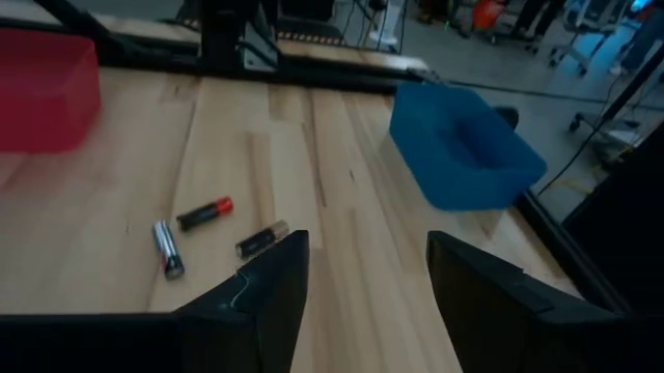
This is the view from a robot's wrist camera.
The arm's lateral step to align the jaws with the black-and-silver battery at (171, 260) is 0.14 metres to the left.
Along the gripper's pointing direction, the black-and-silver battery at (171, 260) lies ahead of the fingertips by 0.12 metres.
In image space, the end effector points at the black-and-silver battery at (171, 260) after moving down.
